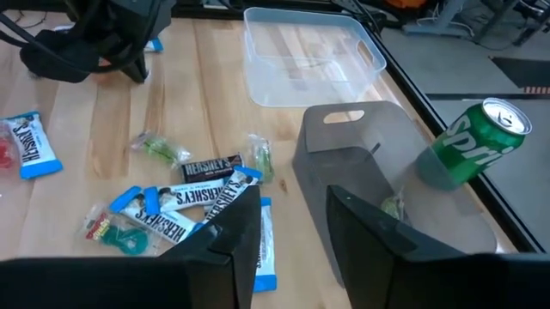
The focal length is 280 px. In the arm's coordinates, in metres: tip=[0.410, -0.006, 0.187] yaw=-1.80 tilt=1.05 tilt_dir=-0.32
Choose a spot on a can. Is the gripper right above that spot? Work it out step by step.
Can: pixel (484, 136)
Spot straight below the gripper: (251, 302)
Offset right in the picture ≈ 0.236 m
Offset up in the picture ≈ 0.151 m
Picture right, in the arm's axes = (cos(yaw), sin(yaw)) = (cos(-1.80), sin(-1.80)) = (-0.227, -0.974)
Picture up, in the arm's axes = (-sin(yaw), cos(yaw)) = (0.974, -0.227)
Move = offset right × picture right + offset up × picture up = 0.236 × (-0.227, -0.974) + 0.151 × (0.974, -0.227) = (0.094, -0.264) m
New position = tip + move = (0.410, -0.006) + (0.094, -0.264) = (0.504, -0.270) m
Distance to move = √(0.094² + (-0.264)²) = 0.280 m
Lined up (within 0.02 m)? 0.280 ≥ 0.02, so no
